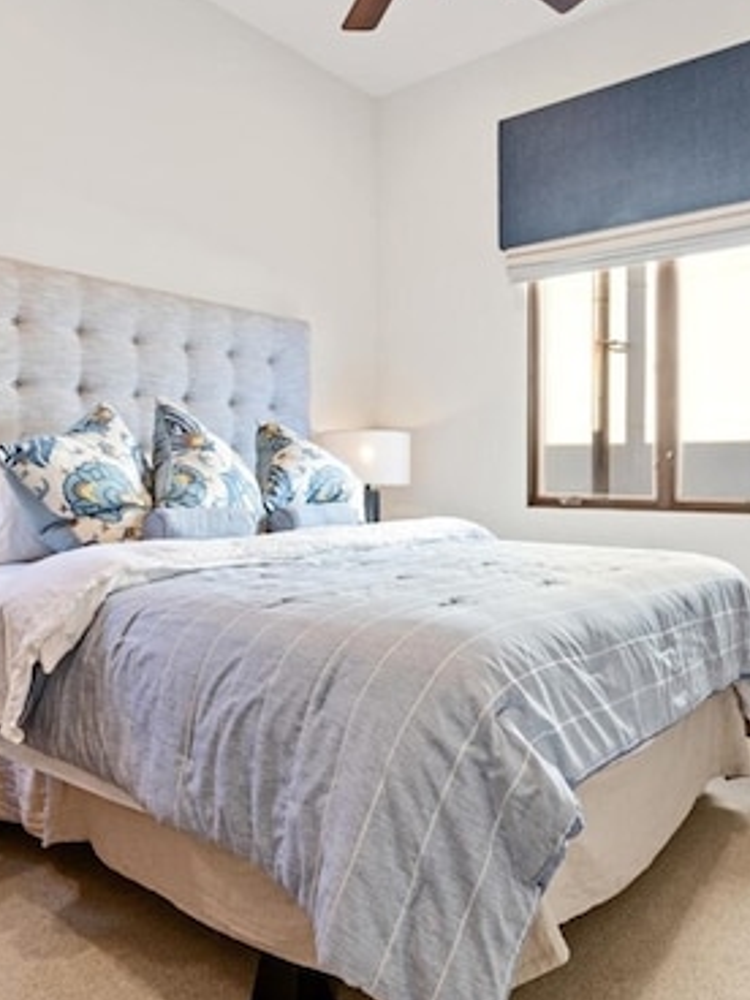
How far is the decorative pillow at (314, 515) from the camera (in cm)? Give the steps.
Endpoints: (264, 520), (362, 511)
Physical size ≈ 36.4 cm
Size in the image = sqrt((362 - 264)^2 + (520 - 511)^2) = 98 px
Focal length ≈ 820 px
Depth = focal length * physical size / size in the image = 820 * 36.4 / 98 = 304.6 cm
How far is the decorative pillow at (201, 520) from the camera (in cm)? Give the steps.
Endpoints: (143, 524), (260, 522)
Physical size ≈ 36.5 cm
Size in the image = sqrt((260 - 143)^2 + (524 - 522)^2) = 117 px
Depth = focal length * physical size / size in the image = 820 * 36.5 / 117 = 255.8 cm
